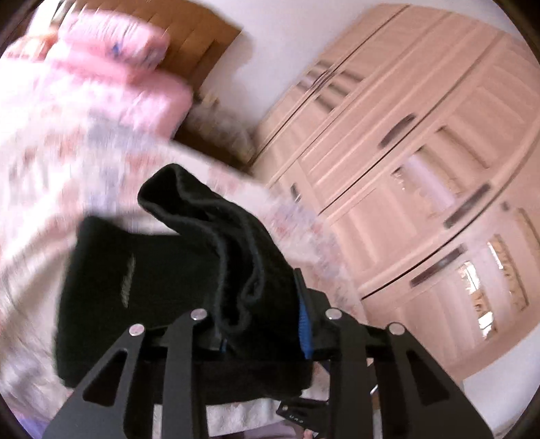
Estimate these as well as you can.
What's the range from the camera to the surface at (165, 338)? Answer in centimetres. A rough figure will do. 6 cm
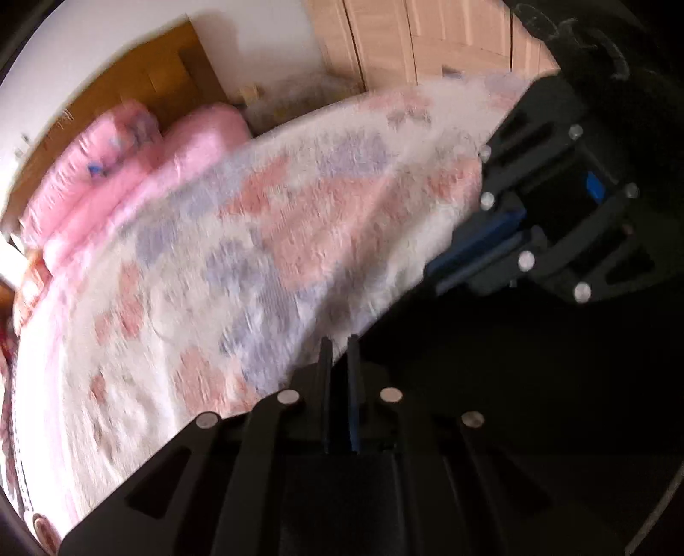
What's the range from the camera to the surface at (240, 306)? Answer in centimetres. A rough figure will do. 17 cm
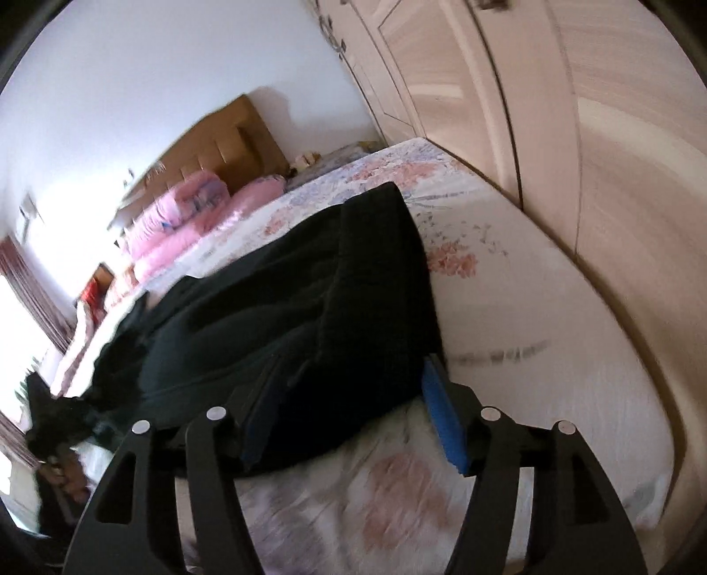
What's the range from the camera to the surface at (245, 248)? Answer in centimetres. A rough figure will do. 44 cm
